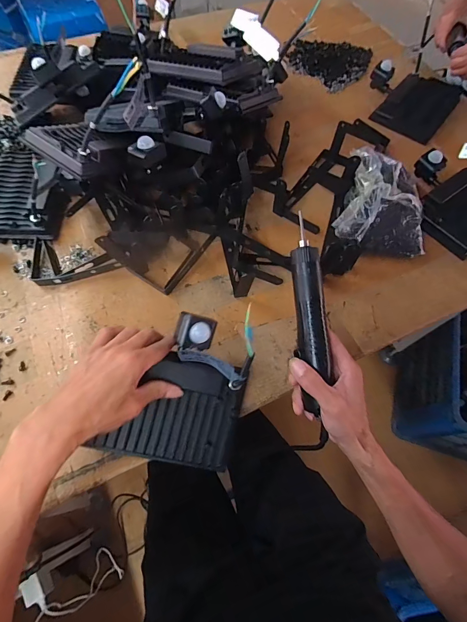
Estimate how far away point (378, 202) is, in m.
0.491
